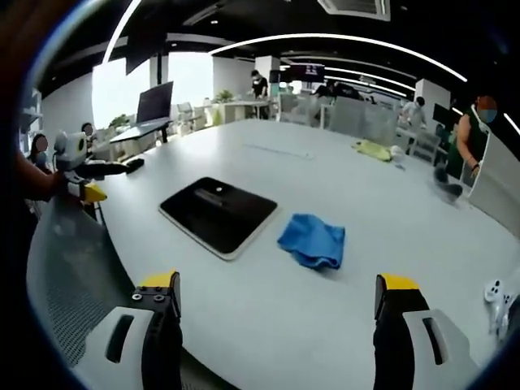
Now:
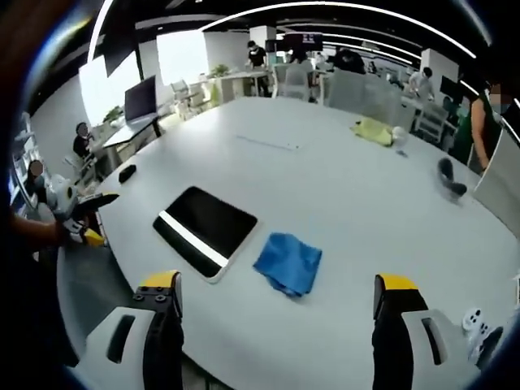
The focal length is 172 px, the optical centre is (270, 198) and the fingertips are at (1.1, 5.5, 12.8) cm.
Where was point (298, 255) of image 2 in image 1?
[323, 230]
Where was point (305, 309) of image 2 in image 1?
[336, 284]
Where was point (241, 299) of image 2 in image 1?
[264, 276]
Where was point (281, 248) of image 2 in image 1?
[305, 225]
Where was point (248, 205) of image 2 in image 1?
[265, 194]
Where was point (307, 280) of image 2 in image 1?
[337, 252]
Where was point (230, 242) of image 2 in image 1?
[249, 222]
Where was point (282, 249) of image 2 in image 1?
[306, 226]
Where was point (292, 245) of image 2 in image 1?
[315, 223]
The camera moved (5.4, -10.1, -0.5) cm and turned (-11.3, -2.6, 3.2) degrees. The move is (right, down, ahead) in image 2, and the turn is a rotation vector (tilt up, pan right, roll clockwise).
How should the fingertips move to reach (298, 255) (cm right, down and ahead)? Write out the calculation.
Same point in image 1: (323, 230)
Lens distortion: small
With the camera's turn undone = (323, 230) rotated by (11.3, 2.6, -3.2) degrees = (332, 193)
Disparity in y = 193 - 255 = -62 px
Pixels from centre = 193 - 198 = -5 px
Depth = (focal length · move down - pixels from centre · move ahead) / disparity = (172 · (-10.1) - (-5) · (-0.5)) / (-62) = (-1737.2 - 2.5) / (-62) = -1739.7 / (-62) = 28.1 cm
Right of the camera ≈ 4.9 cm
Down from the camera ≈ 9.7 cm
Offset = (right, down, depth) - fingertips = (4.9, 9.7, 28.1) - (1.1, 5.5, 12.8) = (3.8, 4.2, 15.3) cm
Between the fingers? no
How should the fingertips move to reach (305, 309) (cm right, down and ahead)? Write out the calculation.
Same point in image 1: (336, 284)
Lens distortion: too large to triangulate
Estimated depth ≈ 22.9 cm
Right of the camera ≈ 5.7 cm
Down from the camera ≈ 17.6 cm
Offset = (right, down, depth) - fingertips = (5.7, 17.6, 22.9) - (1.1, 5.5, 12.8) = (4.6, 12.1, 10.1) cm
Between the fingers? no
